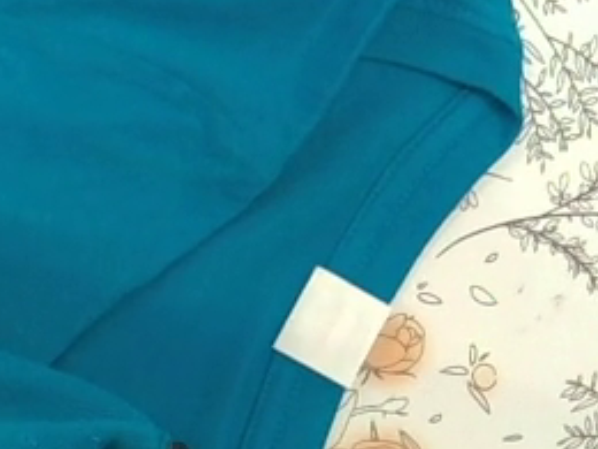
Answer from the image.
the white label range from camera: 246 mm
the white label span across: 23 mm
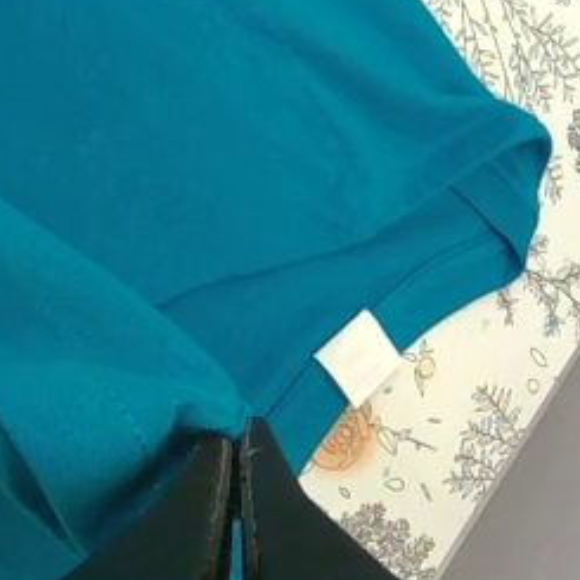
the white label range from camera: 316 mm
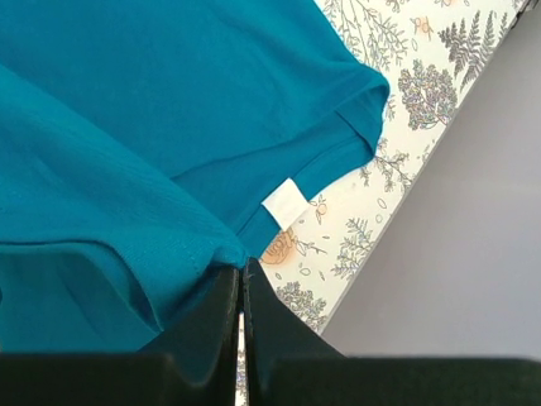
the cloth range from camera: 246 mm
